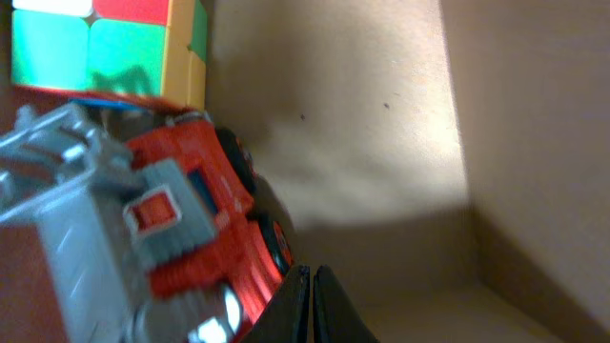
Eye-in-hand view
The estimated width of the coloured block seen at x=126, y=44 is 2 centimetres.
